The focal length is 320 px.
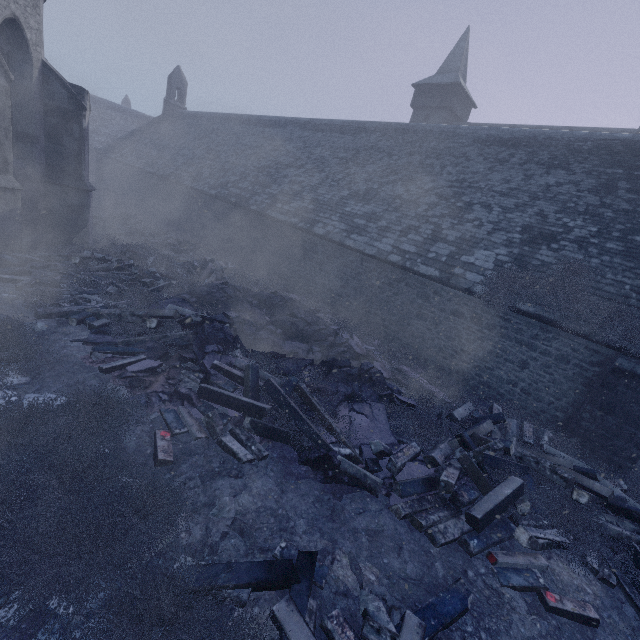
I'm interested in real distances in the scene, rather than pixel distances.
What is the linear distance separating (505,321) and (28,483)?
1009 cm

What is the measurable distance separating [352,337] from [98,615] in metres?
8.42

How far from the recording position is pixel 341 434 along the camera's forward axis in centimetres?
573

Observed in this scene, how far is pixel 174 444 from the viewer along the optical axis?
16.3 ft

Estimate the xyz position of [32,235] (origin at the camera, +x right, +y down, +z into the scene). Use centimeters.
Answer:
(-981, -288, 1091)

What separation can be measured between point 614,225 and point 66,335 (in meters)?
14.5

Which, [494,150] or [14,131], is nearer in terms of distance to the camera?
[14,131]

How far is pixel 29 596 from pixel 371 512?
388 cm

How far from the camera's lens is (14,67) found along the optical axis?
30.5ft

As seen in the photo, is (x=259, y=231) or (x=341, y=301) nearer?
(x=341, y=301)

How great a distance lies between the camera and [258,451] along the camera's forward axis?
16.9 feet

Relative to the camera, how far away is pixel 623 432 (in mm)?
7129

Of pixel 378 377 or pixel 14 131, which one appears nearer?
pixel 378 377

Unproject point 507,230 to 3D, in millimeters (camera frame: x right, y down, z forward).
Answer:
(6029, -2878, 10289)

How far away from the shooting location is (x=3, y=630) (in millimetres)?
2688

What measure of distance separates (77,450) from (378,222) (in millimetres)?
11341

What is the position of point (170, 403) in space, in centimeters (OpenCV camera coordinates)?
(-265, 148, 566)

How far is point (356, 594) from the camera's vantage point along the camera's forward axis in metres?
3.67

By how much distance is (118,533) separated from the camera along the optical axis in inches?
138

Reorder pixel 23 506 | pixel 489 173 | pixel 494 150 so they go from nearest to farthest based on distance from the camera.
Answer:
pixel 23 506
pixel 489 173
pixel 494 150

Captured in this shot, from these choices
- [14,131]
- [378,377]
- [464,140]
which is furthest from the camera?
[464,140]

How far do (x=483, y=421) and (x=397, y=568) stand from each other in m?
3.92

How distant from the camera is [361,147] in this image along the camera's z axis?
56.1 ft
